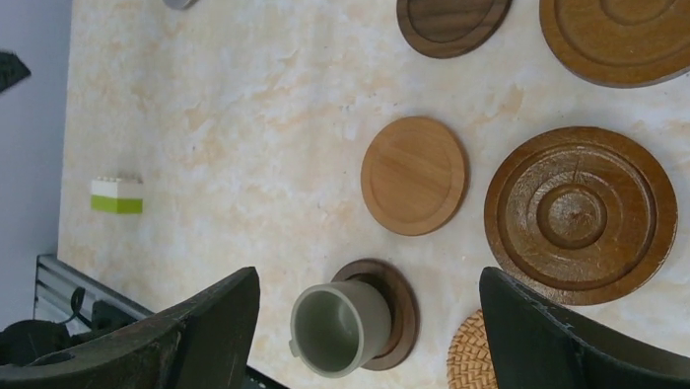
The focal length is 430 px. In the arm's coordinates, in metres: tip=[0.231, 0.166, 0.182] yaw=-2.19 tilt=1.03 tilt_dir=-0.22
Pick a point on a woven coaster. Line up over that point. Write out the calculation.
Woven coaster: pixel (471, 379)
Where the gripper would land: (503, 254)
Offset right in the image ≈ -0.026 m
Offset up in the image ≈ -0.090 m
Image right, in the arm's axes = (cos(yaw), sin(yaw)) = (cos(-2.19), sin(-2.19)) = (-0.580, -0.814)
Image up, in the arm's axes = (-sin(yaw), cos(yaw)) = (0.814, -0.580)
Move = offset right * image right + offset up * image up = -0.026 * (-0.580, -0.814) + (-0.090) * (0.814, -0.580) = (-0.058, 0.073) m
New position = tip + move = (0.231, 0.166) + (-0.058, 0.073) = (0.173, 0.239) m
Distance to move = sqrt((-0.058)^2 + 0.073^2) = 0.093 m
Already lined up (within 0.02 m)? 0.093 >= 0.02, so no
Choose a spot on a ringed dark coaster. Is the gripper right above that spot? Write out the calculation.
Ringed dark coaster: pixel (370, 271)
Where the gripper would land: (503, 254)
Offset right in the image ≈ -0.110 m
Offset up in the image ≈ -0.017 m
Image right, in the arm's axes = (cos(yaw), sin(yaw)) = (cos(-2.19), sin(-2.19)) = (-0.580, -0.814)
Image up, in the arm's axes = (-sin(yaw), cos(yaw)) = (0.814, -0.580)
Move = offset right * image right + offset up * image up = -0.110 * (-0.580, -0.814) + (-0.017) * (0.814, -0.580) = (0.050, 0.099) m
New position = tip + move = (0.231, 0.166) + (0.050, 0.099) = (0.281, 0.265) m
Distance to move = sqrt(0.050^2 + 0.099^2) = 0.111 m
Lined up (within 0.02 m)? 0.111 >= 0.02, so no
